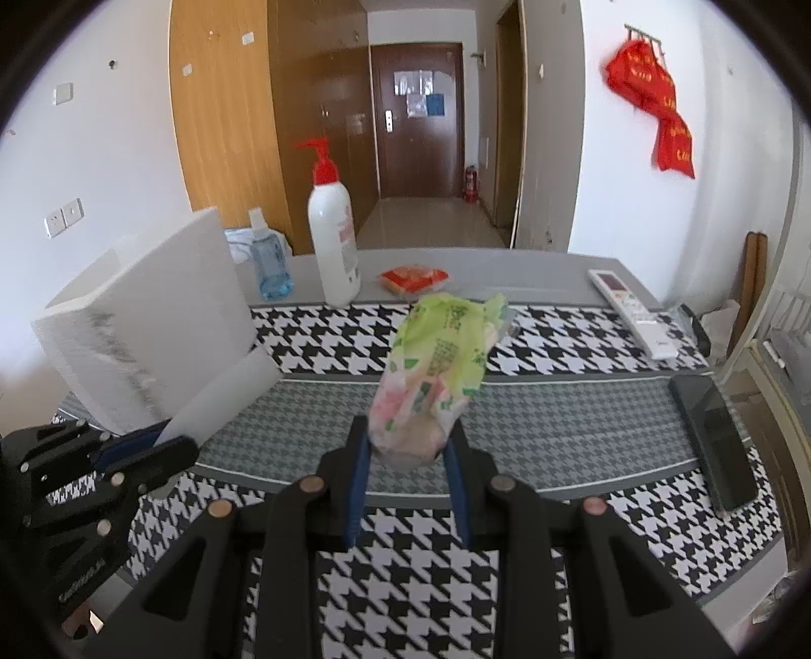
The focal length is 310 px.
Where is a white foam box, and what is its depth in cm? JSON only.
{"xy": [156, 319], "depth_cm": 17.0}
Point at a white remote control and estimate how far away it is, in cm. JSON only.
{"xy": [643, 323], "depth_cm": 28.9}
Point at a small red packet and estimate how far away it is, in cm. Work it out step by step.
Pixel: (404, 280)
Edges: (380, 281), (446, 281)
Size in pixels = 446 − 380 = 66 px
Actual size ≈ 8.2 cm
Distance = focal length × actual size ÷ size in pixels = 310 × 8.2 ÷ 66 = 38.5 cm
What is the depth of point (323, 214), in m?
0.292
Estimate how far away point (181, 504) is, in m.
0.175
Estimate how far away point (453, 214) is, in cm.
288.9
